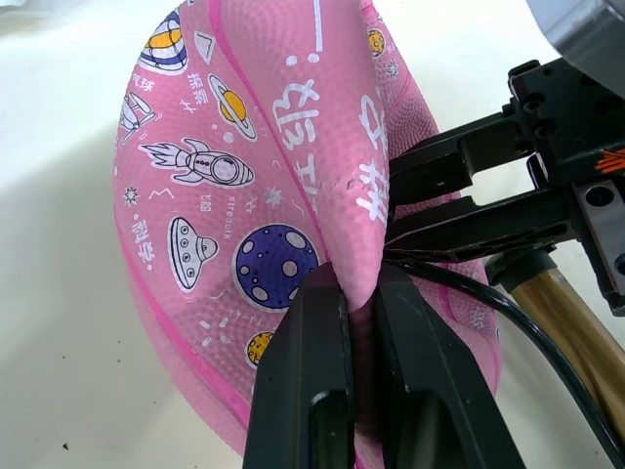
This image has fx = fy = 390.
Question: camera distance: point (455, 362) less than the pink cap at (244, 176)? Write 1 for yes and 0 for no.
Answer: 1

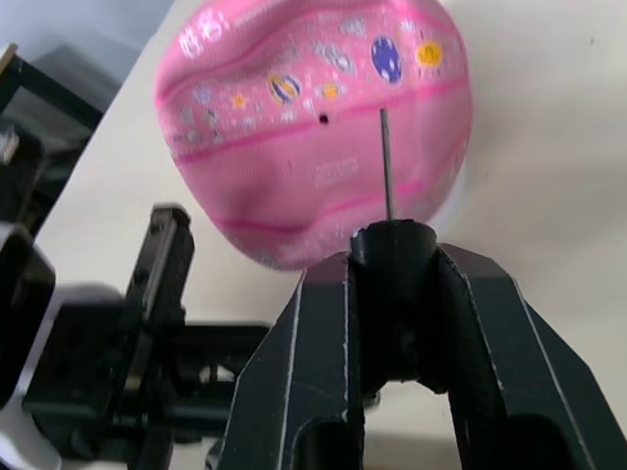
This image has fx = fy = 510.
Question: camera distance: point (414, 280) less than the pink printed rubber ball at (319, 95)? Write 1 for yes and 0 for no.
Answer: 1

